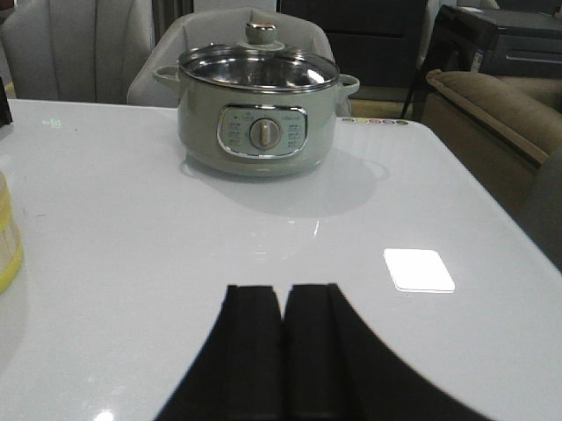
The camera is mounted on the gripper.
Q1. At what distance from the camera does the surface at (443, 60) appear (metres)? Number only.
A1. 1.98

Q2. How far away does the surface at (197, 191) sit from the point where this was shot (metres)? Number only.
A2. 0.59

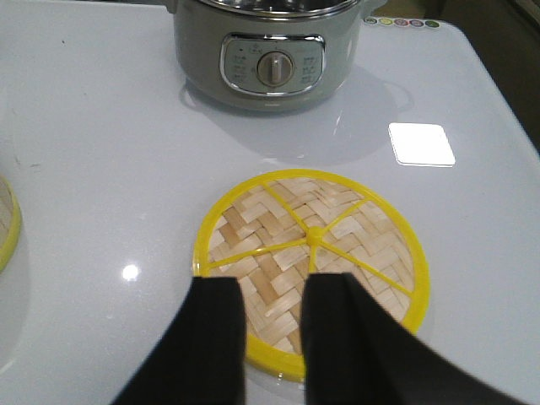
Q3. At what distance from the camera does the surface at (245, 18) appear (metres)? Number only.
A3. 0.44

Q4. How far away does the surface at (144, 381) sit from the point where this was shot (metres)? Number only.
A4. 0.08

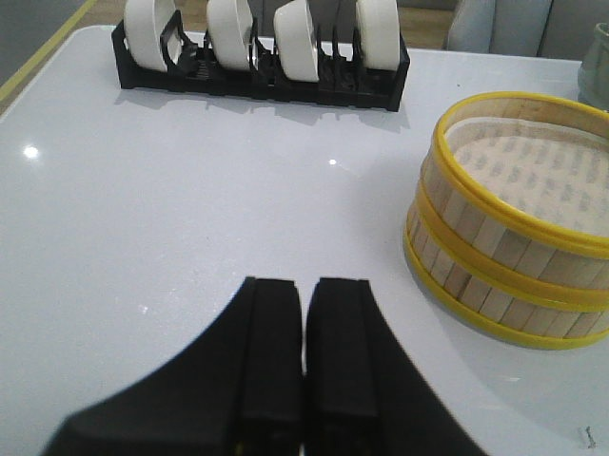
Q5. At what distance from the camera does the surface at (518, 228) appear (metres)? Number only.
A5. 0.34

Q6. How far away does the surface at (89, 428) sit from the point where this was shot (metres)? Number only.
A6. 0.06

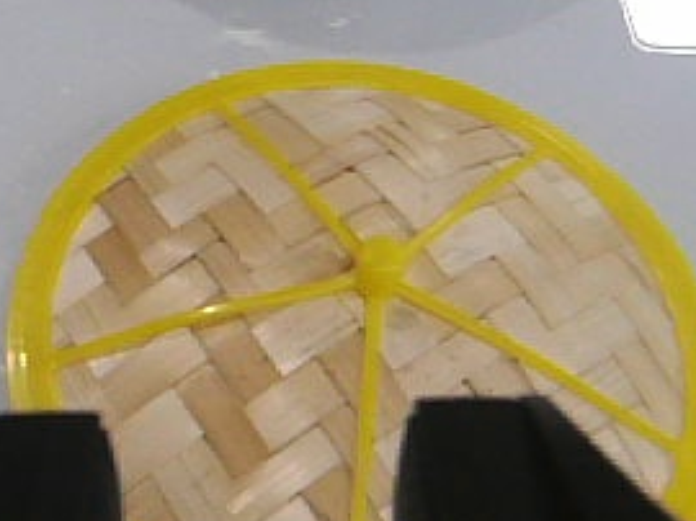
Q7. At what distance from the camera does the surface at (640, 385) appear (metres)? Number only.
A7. 0.39

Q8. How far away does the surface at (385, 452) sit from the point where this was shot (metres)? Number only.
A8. 0.35

